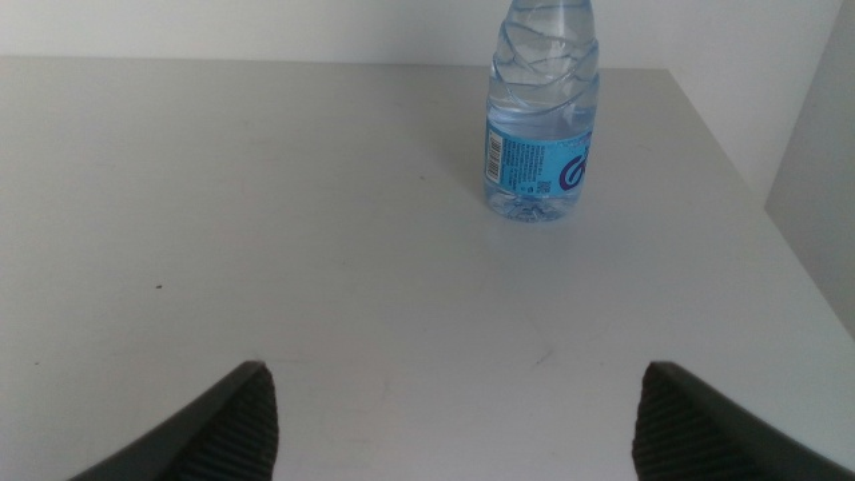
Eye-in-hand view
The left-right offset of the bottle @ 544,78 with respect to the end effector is 57 mm to the right.
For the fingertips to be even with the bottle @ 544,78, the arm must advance 243 mm.
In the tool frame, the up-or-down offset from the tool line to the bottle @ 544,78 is 39 mm up.
